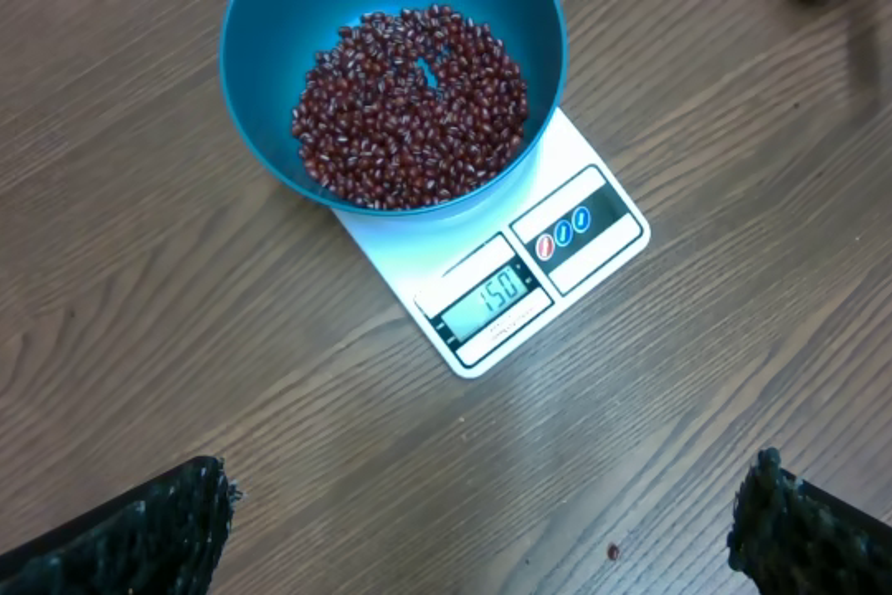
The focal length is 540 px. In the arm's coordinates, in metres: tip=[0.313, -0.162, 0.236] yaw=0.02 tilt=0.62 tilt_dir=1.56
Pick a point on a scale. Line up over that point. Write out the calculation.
Scale: pixel (524, 278)
Going straight down, the gripper lands at: (483, 415)
Offset right in the picture ≈ 0.025 m
Offset up in the picture ≈ 0.085 m
Picture right, in the arm's axes = (cos(yaw), sin(yaw)) = (cos(0.02), sin(0.02)) = (1.000, 0.020)
Picture up, in the arm's axes = (-sin(yaw), cos(yaw)) = (-0.020, 1.000)
Move = offset right * picture right + offset up * picture up = 0.025 * (1.000, 0.020) + 0.085 * (-0.020, 1.000) = (0.023, 0.086) m
Goal = tip + move = (0.313, -0.162) + (0.023, 0.086) = (0.336, -0.076) m
Length of the move = sqrt(0.023^2 + 0.086^2) = 0.089 m
Lined up to begin with (within 0.02 m)? 0.089 >= 0.02, so no
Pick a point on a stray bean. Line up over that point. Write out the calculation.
Stray bean: pixel (612, 551)
Going straight down, the gripper lands at: (483, 415)
Offset right in the picture ≈ 0.079 m
Offset up in the picture ≈ -0.082 m
Picture right, in the arm's axes = (cos(yaw), sin(yaw)) = (cos(0.02), sin(0.02)) = (1.000, 0.020)
Picture up, in the arm's axes = (-sin(yaw), cos(yaw)) = (-0.020, 1.000)
Move = offset right * picture right + offset up * picture up = 0.079 * (1.000, 0.020) + (-0.082) * (-0.020, 1.000) = (0.081, -0.080) m
Goal = tip + move = (0.313, -0.162) + (0.081, -0.080) = (0.394, -0.242) m
Length of the move = sqrt(0.081^2 + (-0.080)^2) = 0.114 m
Lined up to begin with (within 0.02 m)? 0.114 >= 0.02, so no
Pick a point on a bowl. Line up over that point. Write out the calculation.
Bowl: pixel (260, 83)
Going straight down, the gripper lands at: (483, 415)
Offset right in the picture ≈ -0.120 m
Offset up in the picture ≈ 0.175 m
Picture right, in the arm's axes = (cos(yaw), sin(yaw)) = (cos(0.02), sin(0.02)) = (1.000, 0.020)
Picture up, in the arm's axes = (-sin(yaw), cos(yaw)) = (-0.020, 1.000)
Move = offset right * picture right + offset up * picture up = -0.120 * (1.000, 0.020) + 0.175 * (-0.020, 1.000) = (-0.123, 0.173) m
Goal = tip + move = (0.313, -0.162) + (-0.123, 0.173) = (0.190, 0.011) m
Length of the move = sqrt((-0.123)^2 + 0.173^2) = 0.212 m
Lined up to begin with (within 0.02 m)? 0.212 >= 0.02, so no
